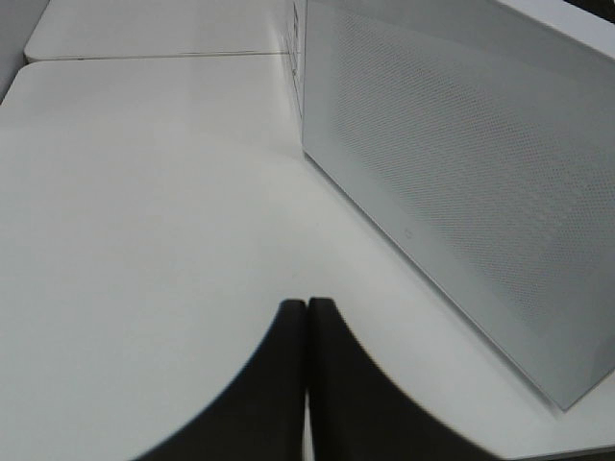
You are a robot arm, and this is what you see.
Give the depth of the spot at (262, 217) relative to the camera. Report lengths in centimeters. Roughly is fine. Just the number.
47
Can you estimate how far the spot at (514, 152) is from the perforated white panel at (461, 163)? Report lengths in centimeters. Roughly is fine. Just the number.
5
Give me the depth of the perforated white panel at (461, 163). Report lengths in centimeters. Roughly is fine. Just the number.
34
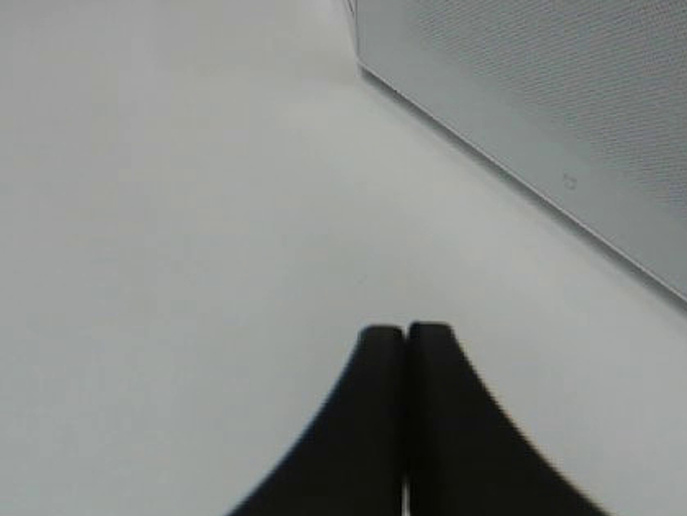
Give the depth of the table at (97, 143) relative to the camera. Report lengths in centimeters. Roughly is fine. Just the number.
48
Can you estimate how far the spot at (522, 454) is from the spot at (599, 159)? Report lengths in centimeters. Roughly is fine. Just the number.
33
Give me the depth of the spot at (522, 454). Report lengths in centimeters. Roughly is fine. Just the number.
8
